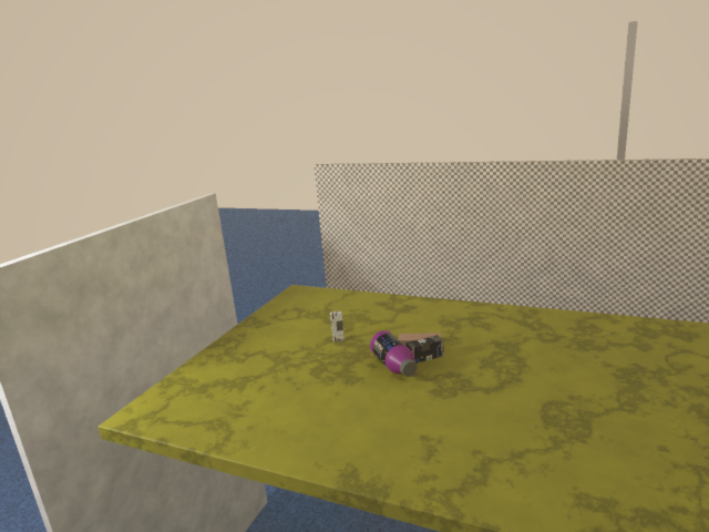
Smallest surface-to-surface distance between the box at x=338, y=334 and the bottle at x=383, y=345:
104 mm
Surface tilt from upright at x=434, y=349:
0 deg
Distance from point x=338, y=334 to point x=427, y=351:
212 mm
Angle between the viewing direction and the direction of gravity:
71 deg
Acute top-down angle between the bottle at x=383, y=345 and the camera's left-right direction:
67 deg
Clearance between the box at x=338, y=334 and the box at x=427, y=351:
164 mm
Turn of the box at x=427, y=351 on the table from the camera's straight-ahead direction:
72 deg
